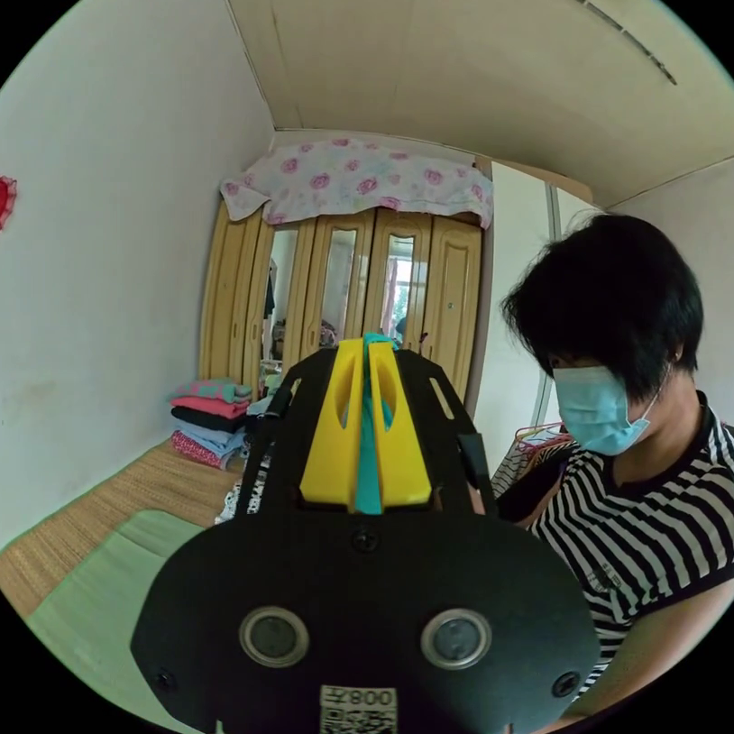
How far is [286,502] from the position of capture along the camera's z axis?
2.38 inches

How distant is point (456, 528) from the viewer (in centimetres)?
5.0

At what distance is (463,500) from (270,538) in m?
0.05

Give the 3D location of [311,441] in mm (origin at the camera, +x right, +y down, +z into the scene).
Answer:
(-17, 23, 76)

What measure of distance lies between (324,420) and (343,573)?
47mm

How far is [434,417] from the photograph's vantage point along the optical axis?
0.08m

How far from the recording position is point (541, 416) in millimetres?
1448

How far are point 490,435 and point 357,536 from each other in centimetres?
167.1

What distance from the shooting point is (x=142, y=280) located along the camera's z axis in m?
1.01

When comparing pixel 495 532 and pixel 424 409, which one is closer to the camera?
pixel 495 532

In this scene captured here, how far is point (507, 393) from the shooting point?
1418 millimetres

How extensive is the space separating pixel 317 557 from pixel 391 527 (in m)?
0.02

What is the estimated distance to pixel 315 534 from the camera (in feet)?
0.16

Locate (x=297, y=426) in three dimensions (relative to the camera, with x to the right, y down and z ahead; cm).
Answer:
(-2.3, 2.0, 8.0)

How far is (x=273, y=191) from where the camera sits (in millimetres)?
1564

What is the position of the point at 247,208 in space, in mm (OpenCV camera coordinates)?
(-908, -1180, 1555)

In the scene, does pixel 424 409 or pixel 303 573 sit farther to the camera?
pixel 424 409

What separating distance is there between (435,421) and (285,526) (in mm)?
55

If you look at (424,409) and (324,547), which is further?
(424,409)

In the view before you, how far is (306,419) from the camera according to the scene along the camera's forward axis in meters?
0.08

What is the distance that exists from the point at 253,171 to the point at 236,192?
0.26 m
